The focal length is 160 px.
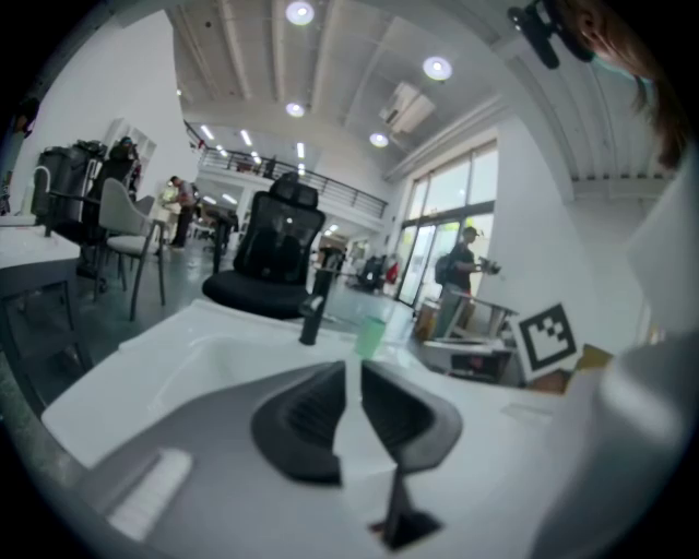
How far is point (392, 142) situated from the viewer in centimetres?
477.8

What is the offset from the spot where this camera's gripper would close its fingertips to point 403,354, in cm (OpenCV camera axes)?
(14.1, 15.9, 32.6)

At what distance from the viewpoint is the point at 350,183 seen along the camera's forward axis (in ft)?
18.190

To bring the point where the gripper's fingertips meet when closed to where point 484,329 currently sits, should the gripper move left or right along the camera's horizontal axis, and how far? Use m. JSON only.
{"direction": "right", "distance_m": 1.928}

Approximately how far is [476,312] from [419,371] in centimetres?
254.2

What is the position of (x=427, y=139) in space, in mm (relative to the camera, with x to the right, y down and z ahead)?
(2411, -4462, 3985)

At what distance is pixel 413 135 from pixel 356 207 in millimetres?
3140

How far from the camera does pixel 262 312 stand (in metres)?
0.591

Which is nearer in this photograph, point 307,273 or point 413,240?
point 307,273

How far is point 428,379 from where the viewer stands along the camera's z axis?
1.090 feet

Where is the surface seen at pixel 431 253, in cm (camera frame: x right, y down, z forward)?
(204.2, -66.6, 390.1)

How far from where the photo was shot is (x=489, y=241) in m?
2.201

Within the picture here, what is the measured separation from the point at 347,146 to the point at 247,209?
422.5cm

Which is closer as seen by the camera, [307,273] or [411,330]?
[307,273]

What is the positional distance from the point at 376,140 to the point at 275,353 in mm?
6083

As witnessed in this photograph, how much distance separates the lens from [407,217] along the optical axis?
205.85 inches

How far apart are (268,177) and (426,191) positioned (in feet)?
17.310

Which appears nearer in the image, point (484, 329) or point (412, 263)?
point (484, 329)

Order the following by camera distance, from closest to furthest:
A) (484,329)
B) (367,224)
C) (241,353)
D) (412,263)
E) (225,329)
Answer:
(241,353) < (225,329) < (484,329) < (412,263) < (367,224)

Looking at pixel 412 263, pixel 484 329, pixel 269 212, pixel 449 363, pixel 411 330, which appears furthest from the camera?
pixel 412 263

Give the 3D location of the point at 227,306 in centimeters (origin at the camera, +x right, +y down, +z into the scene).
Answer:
(-47.0, 10.0, 53.9)

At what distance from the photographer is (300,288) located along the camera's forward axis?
1002mm

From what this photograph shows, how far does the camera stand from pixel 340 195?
18.178ft

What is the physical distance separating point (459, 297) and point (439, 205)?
3647mm

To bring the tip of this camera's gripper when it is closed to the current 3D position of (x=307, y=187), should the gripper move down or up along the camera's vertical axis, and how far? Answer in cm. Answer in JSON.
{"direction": "up", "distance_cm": 70.9}

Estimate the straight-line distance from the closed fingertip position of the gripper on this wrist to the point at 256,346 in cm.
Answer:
27.1

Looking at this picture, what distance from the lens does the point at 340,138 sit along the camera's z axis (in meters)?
4.943
